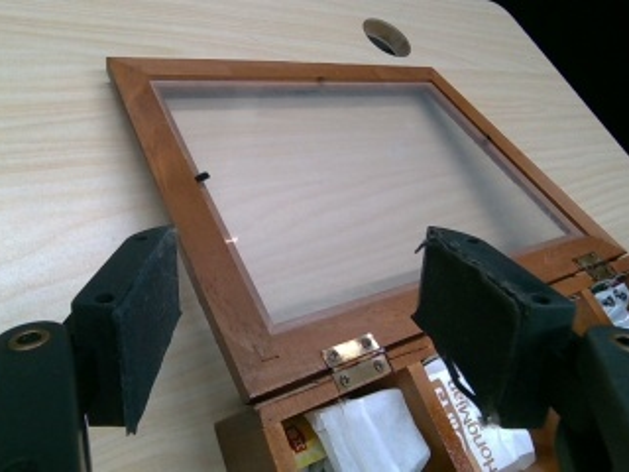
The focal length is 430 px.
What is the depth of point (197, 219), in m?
0.176
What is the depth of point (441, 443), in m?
0.150
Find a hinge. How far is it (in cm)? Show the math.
Position in the image: (356, 360)
Edge pixels: (348, 340), (365, 382)
Span in pixels = √((365 − 348)² + (382 − 340)²) = 45 px
Real span ≈ 1.6 cm
Distance from the camera = focal length × real span ÷ span in pixels = 430 × 1.6 ÷ 45 = 15.3 cm
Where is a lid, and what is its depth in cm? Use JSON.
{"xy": [315, 158], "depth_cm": 27.1}
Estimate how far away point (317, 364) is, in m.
0.149
